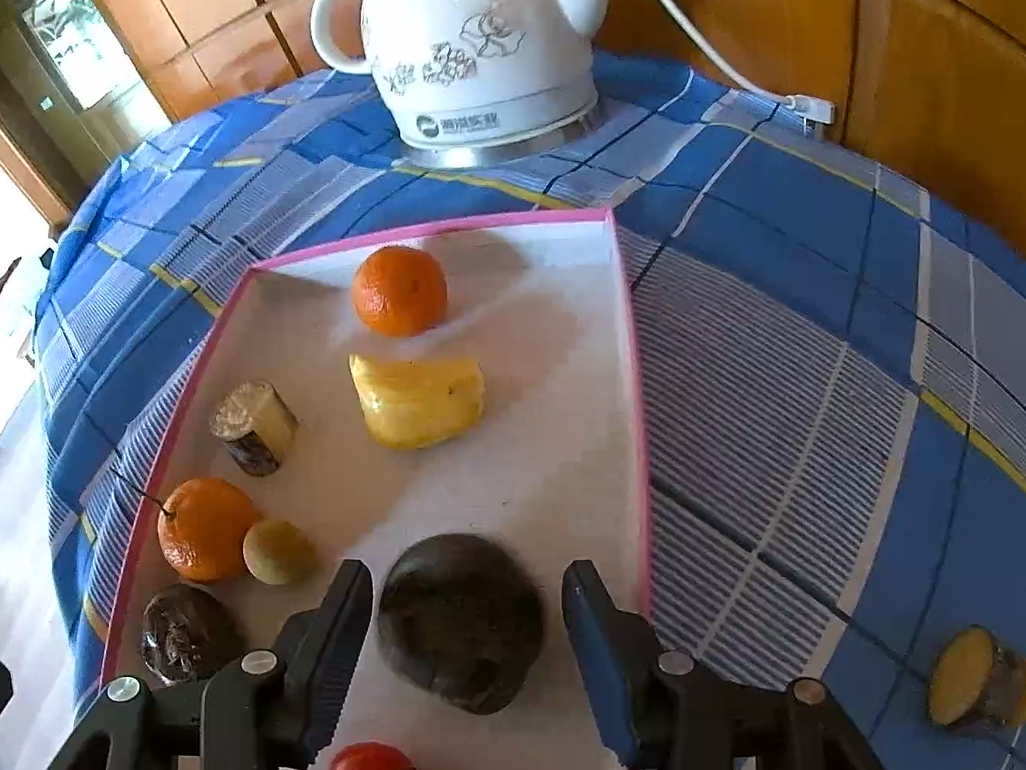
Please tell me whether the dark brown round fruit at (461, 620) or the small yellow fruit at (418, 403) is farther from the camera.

small yellow fruit

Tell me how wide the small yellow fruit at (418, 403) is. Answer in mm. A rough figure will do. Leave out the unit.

30

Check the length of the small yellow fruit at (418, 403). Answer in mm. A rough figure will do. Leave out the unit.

43

